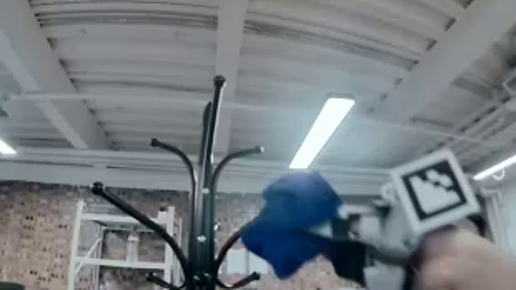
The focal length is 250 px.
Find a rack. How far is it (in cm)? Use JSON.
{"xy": [197, 259], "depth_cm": 39.7}
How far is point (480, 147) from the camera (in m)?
2.87
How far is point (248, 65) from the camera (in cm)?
191.2
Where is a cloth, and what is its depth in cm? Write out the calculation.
Location: (297, 202)
Edges: (260, 256), (330, 186)
Apparent span = √((330 - 260)² + (256 - 186)²) = 99 px
True span ≈ 10.3 cm
Distance = focal length × true span / apparent span = 250 × 10.3 / 99 = 26.0 cm
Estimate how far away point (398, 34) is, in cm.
161.8
